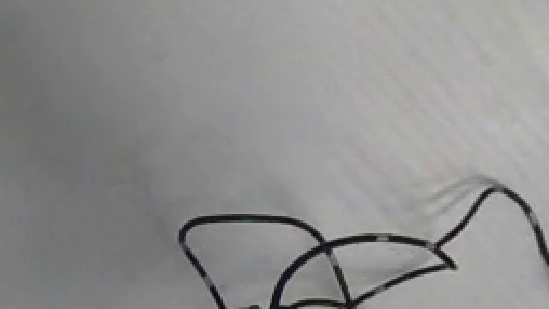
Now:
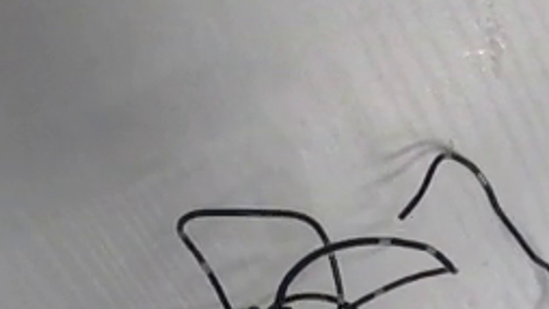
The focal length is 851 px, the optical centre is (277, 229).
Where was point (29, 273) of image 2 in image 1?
out of view
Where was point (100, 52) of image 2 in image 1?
out of view
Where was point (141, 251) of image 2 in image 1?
out of view
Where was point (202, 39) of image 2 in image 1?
out of view
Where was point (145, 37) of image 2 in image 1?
out of view
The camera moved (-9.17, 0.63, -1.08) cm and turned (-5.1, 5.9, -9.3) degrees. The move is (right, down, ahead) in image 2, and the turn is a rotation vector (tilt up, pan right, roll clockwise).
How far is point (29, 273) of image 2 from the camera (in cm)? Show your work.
Match in image 1: out of view, so can't triangulate
Depth by eye ≈ 19.6 cm
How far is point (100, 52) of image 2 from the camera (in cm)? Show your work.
Match in image 1: out of view, so can't triangulate
Depth by eye ≈ 17.4 cm
